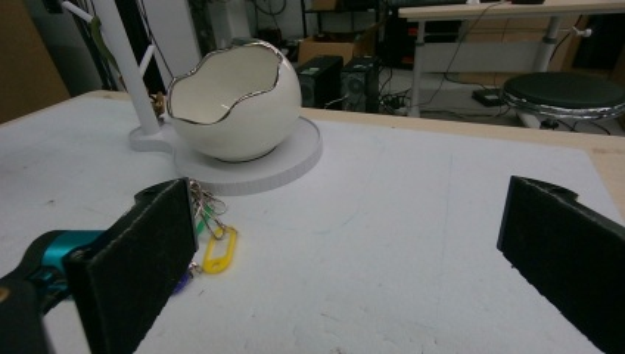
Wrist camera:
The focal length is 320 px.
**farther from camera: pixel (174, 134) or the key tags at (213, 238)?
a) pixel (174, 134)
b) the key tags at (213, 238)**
a

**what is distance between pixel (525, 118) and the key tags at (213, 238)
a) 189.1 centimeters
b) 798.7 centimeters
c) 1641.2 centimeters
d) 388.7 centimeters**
a

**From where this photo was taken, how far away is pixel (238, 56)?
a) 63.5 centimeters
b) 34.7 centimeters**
b

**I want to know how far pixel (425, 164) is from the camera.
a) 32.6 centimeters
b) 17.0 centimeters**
a

